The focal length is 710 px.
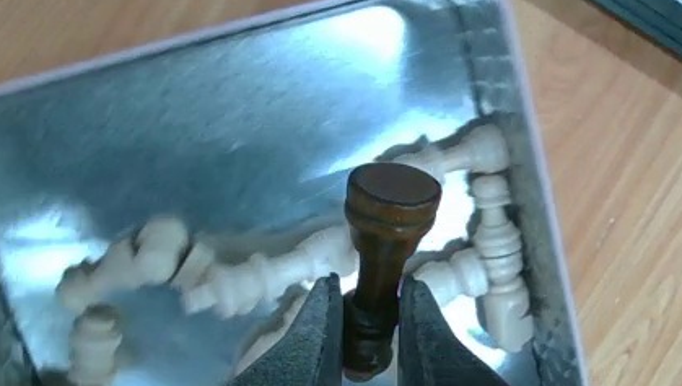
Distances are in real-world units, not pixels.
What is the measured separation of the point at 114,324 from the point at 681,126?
0.710ft

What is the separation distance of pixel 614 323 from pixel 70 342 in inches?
7.88

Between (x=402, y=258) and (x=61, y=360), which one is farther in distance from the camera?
(x=61, y=360)

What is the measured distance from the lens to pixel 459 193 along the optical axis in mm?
252

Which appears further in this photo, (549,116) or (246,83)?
(549,116)

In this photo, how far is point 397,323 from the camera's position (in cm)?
14.3

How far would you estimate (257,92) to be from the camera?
0.235 meters

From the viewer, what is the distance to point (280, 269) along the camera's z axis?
22.4cm

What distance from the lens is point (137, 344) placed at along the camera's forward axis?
24.4 centimetres

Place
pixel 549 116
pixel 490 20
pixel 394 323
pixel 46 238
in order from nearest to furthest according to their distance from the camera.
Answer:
pixel 394 323
pixel 490 20
pixel 46 238
pixel 549 116

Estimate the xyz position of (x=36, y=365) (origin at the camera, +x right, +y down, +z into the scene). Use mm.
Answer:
(-102, 58, 240)

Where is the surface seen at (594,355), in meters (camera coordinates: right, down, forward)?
(0.102, 0.065, 0.275)

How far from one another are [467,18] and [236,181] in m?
0.094

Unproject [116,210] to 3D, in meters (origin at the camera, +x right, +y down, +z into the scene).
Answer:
(-0.073, 0.006, 0.235)

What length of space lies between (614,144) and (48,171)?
0.199m

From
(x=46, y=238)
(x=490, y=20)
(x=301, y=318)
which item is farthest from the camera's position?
(x=46, y=238)

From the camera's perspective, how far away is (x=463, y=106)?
0.246 metres

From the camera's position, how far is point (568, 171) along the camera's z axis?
0.850 feet

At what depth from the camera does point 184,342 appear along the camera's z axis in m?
0.247

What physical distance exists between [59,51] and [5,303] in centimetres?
8.4

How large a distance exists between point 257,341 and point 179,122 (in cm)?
7.8

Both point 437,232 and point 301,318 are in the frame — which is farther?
point 437,232

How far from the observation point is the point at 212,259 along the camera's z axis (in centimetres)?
22.8
